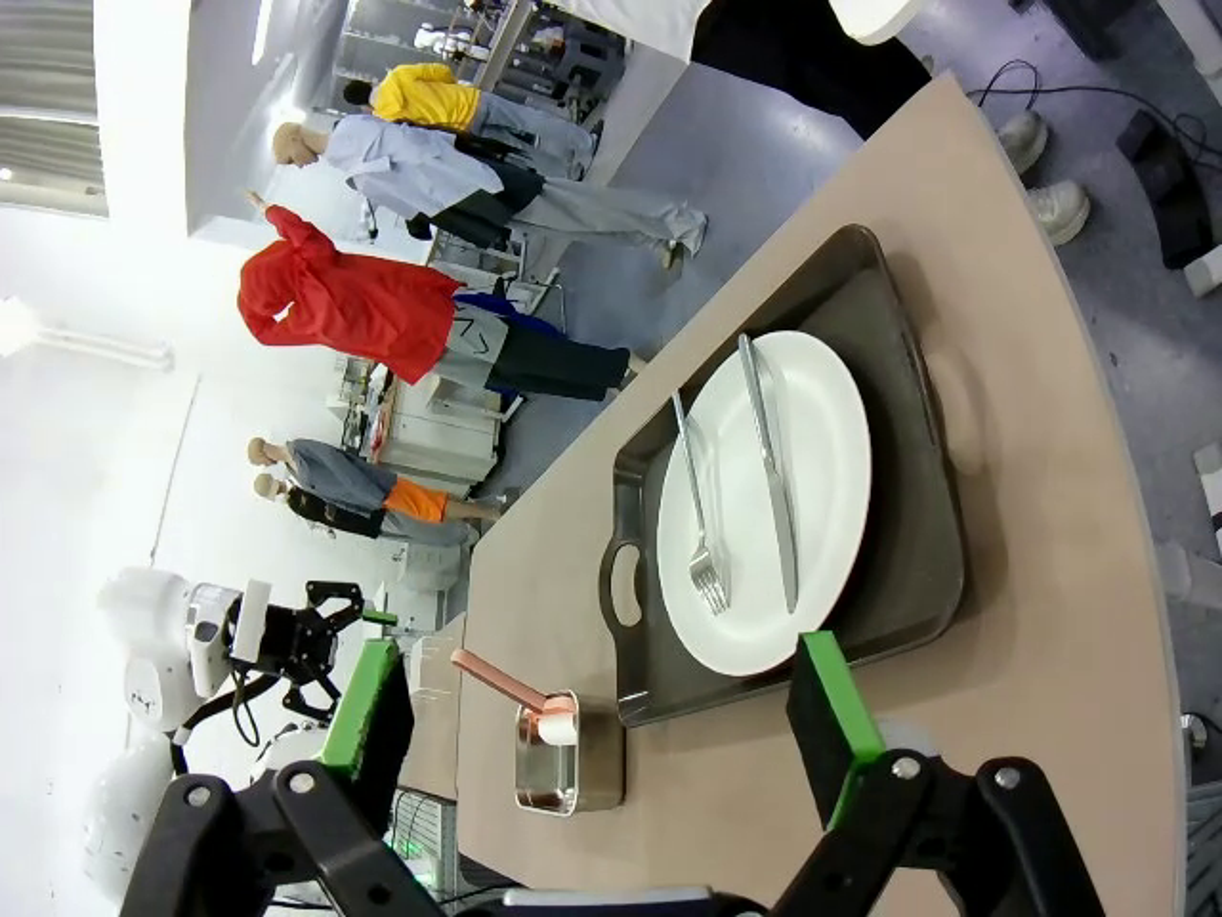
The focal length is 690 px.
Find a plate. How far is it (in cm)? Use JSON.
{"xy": [812, 400], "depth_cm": 47.2}
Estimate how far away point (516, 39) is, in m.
3.65
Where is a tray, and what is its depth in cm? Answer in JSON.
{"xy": [902, 597], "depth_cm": 37.8}
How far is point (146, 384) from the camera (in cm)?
459.5
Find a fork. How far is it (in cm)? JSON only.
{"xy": [707, 581], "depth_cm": 54.3}
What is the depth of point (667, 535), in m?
0.61
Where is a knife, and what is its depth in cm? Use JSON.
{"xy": [778, 497], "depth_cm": 48.3}
